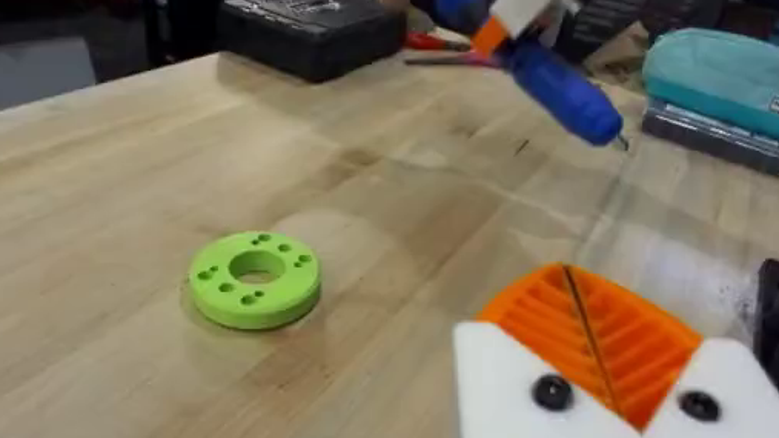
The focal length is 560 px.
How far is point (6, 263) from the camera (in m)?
0.384
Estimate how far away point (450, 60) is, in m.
0.860
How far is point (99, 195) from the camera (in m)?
0.460
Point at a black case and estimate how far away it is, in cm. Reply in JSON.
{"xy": [318, 33], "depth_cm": 68.8}
